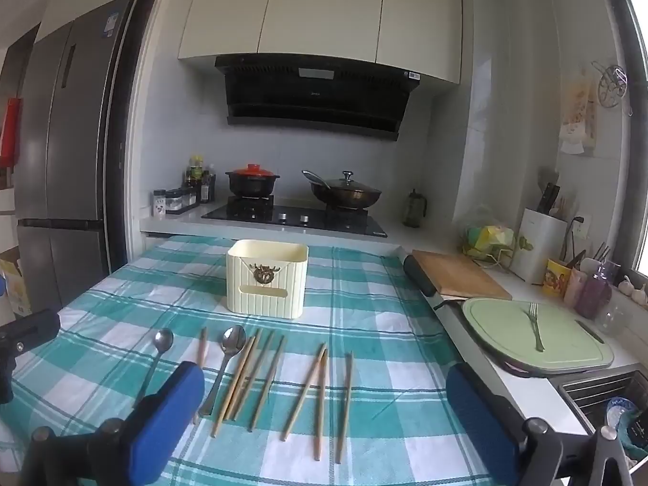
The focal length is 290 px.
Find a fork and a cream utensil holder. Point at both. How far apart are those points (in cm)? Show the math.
Fork: at (534, 306), depth: about 56.7 cm
Cream utensil holder: at (266, 274), depth: about 55.7 cm
Difference in the image plane: about 61.6 cm
Depth difference = 56.7 - 55.7 = 1.0 cm
Total distance = sqrt(difference in the image plane^2 + depth difference^2) = sqrt(61.6^2 + 1.0^2) = 61.6 cm
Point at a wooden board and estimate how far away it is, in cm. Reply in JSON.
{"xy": [454, 276], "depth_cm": 73.1}
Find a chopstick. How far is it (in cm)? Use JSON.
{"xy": [311, 375], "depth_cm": 44.1}
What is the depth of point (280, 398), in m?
0.388
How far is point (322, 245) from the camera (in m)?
1.051
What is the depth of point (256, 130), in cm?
141.3
